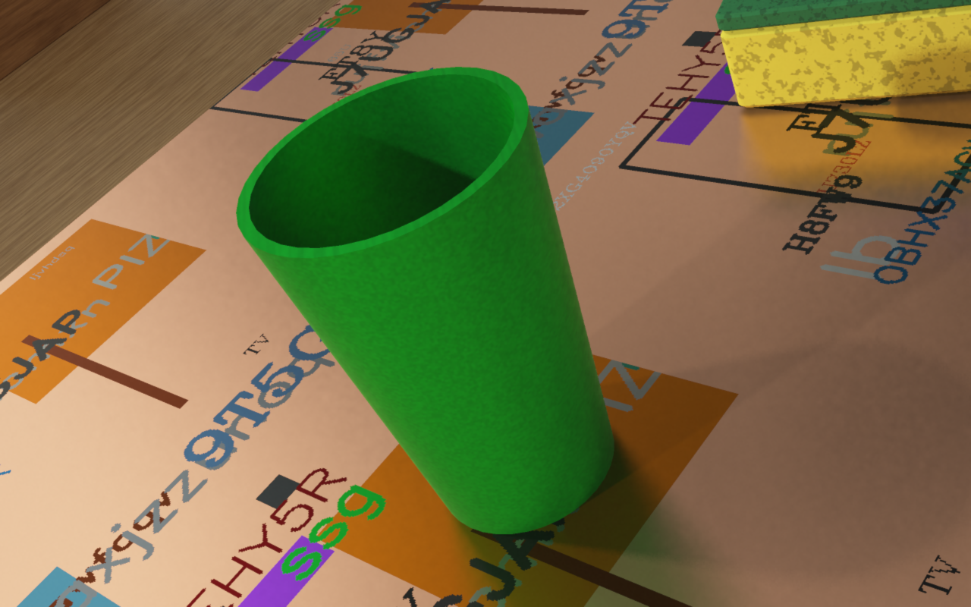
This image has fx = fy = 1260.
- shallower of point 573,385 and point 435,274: point 435,274
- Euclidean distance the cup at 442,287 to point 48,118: 293.8 centimetres
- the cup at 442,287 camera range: 25.2 centimetres
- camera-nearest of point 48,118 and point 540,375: point 540,375
